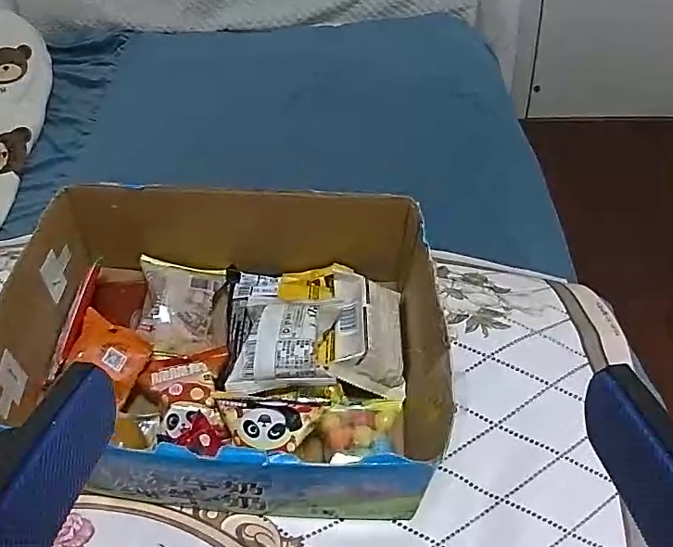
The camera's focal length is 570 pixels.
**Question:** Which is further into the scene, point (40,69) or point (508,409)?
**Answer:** point (40,69)

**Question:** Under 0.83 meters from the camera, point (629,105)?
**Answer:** no

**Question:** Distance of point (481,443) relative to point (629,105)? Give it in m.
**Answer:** 1.89

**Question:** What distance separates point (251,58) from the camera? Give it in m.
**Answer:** 1.40

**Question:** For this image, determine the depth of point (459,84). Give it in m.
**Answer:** 1.29

